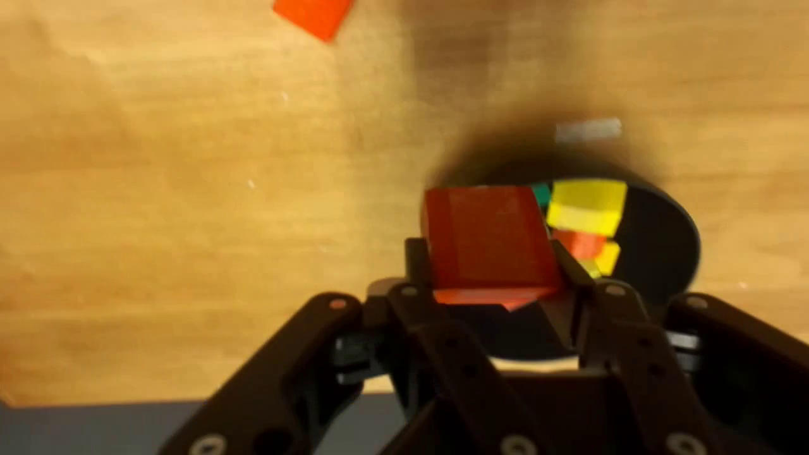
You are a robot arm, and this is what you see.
### In a per-half count of items, which half's total, right or left, does the yellow block at pixel (585, 209) add to?
Right

### Sorting items by how far they are from the camera, closest first, does the red block at pixel (493, 260) come after the yellow block at pixel (585, 209)?
No

